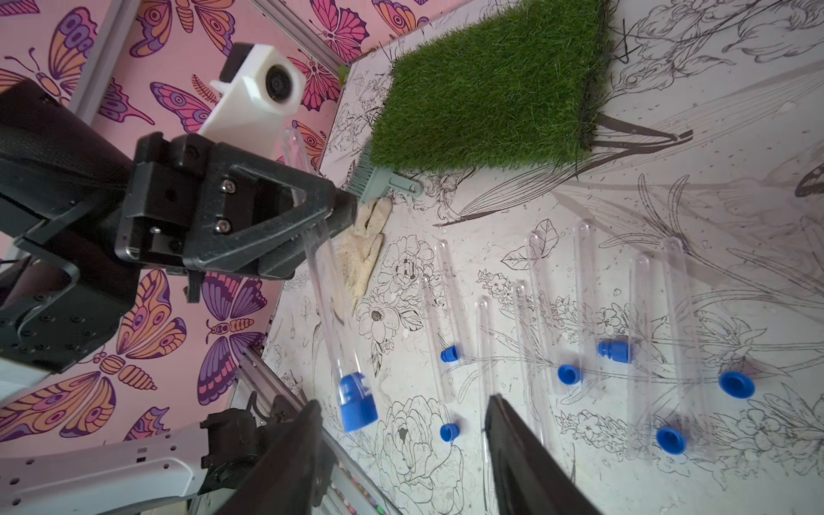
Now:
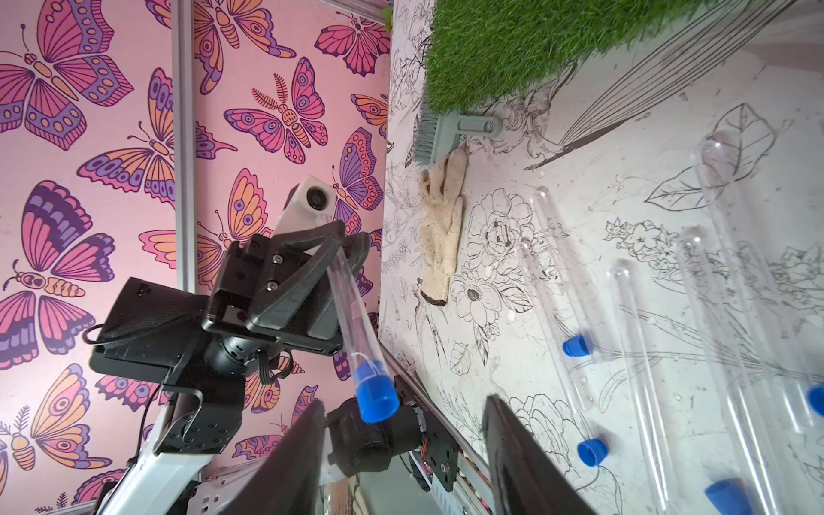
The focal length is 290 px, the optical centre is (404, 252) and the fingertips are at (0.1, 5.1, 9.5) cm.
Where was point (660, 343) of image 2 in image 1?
[498, 350]
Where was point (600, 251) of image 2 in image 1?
[472, 289]
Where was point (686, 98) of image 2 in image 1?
[526, 208]
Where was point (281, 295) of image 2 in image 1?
[239, 246]
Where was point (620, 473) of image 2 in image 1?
[465, 447]
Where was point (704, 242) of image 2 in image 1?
[525, 289]
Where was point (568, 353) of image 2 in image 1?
[443, 360]
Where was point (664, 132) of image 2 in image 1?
[514, 223]
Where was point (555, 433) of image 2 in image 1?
[424, 426]
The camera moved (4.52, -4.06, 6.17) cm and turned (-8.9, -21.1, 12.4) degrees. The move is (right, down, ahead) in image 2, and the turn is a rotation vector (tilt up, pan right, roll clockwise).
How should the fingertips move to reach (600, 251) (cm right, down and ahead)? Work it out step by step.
Same point in image 1: (472, 289)
Lens distortion: small, but non-square pixels can throw off triangulation
Depth ≈ 23.8 cm
Right of the camera = (x - centre x) * depth / focal length = (600 - 404) * 23.8 / 290 = 16.1 cm
Down from the camera = (y - centre y) * depth / focal length = (251 - 252) * 23.8 / 290 = -0.1 cm
From the fingertips = (right, down, depth) - fingertips = (16.1, -0.1, 23.8) - (0.1, 5.1, 9.5) = (16.0, -5.2, 14.3) cm
Would the fingertips close on that exact spot? no
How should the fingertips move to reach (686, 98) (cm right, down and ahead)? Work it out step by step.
Same point in image 1: (526, 208)
Lens distortion: small, but non-square pixels can throw off triangulation
Depth ≈ 18.9 cm
Right of the camera ≈ 18.5 cm
Down from the camera ≈ -9.4 cm
From the fingertips = (right, down, depth) - fingertips = (18.5, -9.4, 18.9) - (0.1, 5.1, 9.5) = (18.4, -14.5, 9.4) cm
Would the fingertips close on that exact spot? no
